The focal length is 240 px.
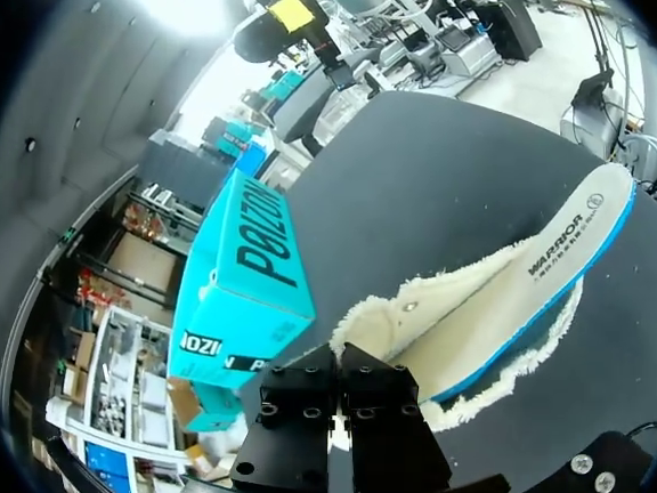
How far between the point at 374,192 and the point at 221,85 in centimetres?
486.6

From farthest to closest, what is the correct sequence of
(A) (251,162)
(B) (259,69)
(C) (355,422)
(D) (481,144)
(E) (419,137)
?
(B) (259,69)
(A) (251,162)
(E) (419,137)
(D) (481,144)
(C) (355,422)

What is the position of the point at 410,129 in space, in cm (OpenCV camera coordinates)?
(14.0, -20.7, 37.1)

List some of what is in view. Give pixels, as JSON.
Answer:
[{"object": "fleece insole", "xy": [503, 293]}]

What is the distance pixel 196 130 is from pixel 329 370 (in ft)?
17.100

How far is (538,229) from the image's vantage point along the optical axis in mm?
160

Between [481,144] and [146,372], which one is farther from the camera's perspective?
[146,372]

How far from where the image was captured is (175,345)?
0.388m

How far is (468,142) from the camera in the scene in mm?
265

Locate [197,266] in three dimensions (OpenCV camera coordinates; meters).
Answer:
(-0.358, 0.050, 0.590)

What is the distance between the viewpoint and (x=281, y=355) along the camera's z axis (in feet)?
1.183

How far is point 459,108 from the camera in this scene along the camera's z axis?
30.3 cm

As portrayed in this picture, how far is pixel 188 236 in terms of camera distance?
3.518m

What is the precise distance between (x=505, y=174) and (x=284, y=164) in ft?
3.909

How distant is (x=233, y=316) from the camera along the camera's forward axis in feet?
0.936

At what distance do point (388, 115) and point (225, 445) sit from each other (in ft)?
6.763

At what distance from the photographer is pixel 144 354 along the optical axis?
1608 millimetres

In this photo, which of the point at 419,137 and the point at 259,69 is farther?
the point at 259,69
